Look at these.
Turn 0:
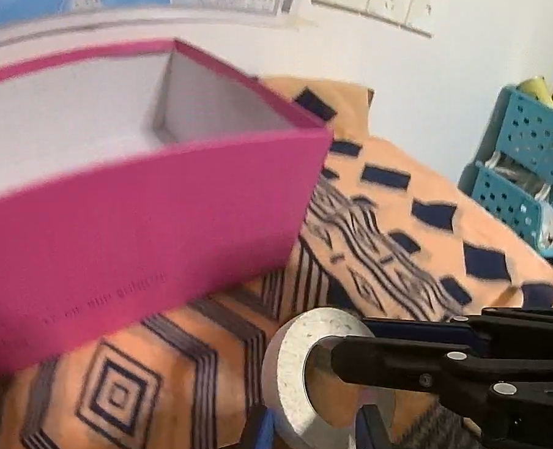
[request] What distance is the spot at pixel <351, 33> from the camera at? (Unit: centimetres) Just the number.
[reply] 48.4
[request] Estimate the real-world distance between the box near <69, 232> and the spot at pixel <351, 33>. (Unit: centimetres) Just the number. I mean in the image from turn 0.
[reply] 47.6
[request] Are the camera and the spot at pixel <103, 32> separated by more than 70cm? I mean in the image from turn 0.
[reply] No.
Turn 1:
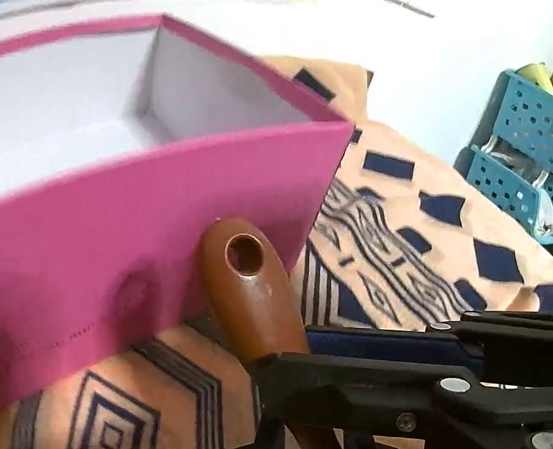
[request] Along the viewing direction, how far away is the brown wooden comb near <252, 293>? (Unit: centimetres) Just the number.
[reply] 8.8
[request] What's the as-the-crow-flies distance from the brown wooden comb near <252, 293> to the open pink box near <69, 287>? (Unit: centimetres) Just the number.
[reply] 8.0
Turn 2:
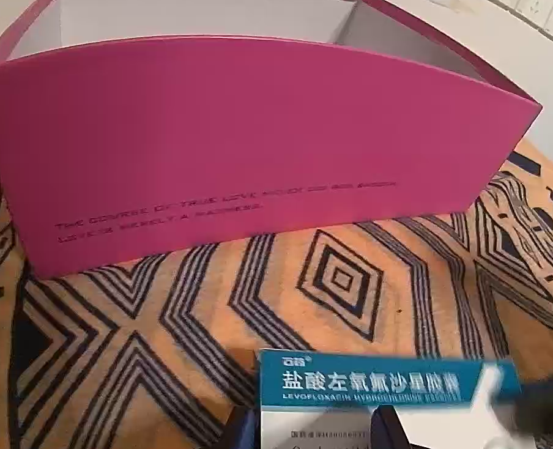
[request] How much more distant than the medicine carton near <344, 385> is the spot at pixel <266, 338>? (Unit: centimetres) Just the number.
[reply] 3.3
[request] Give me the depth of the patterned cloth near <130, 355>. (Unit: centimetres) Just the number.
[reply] 13.6
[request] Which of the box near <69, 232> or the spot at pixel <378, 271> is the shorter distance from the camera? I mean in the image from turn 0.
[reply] box near <69, 232>
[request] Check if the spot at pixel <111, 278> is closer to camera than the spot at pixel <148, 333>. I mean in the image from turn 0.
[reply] Yes.
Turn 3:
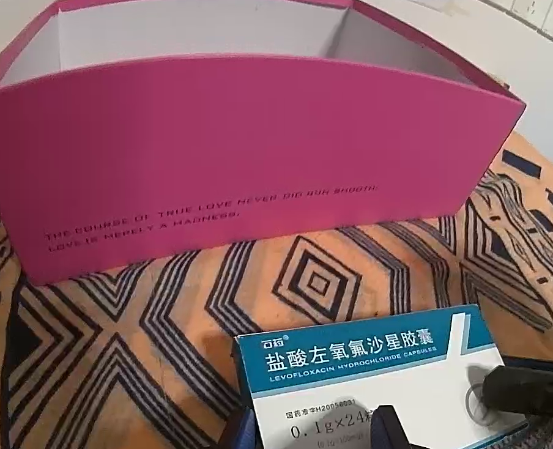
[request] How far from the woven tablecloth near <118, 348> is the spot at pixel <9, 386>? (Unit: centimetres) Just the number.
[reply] 5.6
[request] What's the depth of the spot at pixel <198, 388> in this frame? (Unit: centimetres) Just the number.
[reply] 14.0
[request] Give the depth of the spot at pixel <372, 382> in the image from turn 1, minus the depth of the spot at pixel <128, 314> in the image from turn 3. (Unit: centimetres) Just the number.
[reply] -8.4
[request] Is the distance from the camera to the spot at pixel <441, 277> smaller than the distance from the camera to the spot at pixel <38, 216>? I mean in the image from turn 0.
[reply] No.
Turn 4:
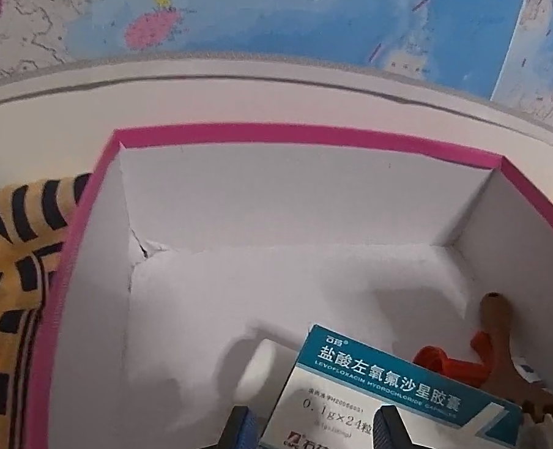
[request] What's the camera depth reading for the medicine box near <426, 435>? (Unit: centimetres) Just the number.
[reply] 13.4
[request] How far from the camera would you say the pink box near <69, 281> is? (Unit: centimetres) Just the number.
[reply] 12.9
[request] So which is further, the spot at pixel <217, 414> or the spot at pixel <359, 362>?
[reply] spot at pixel <217, 414>
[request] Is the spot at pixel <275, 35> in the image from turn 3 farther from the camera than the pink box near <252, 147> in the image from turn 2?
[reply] Yes.
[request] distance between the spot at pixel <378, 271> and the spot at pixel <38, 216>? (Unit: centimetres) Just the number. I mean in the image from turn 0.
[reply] 23.2
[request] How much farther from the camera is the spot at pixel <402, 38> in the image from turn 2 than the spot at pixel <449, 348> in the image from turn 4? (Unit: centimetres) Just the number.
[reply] 6.9
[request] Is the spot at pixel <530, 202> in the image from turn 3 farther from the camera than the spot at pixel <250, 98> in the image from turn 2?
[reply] Yes.
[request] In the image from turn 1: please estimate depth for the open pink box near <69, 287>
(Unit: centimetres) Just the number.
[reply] 12.4
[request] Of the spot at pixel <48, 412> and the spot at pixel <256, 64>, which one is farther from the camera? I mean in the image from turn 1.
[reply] spot at pixel <256, 64>
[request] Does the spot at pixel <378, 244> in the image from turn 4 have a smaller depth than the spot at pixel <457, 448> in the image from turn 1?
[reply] No.
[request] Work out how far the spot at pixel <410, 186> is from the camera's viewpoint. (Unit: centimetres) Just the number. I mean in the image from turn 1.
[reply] 37.2
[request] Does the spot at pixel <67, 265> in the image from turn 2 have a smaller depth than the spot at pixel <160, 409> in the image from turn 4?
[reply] Yes.
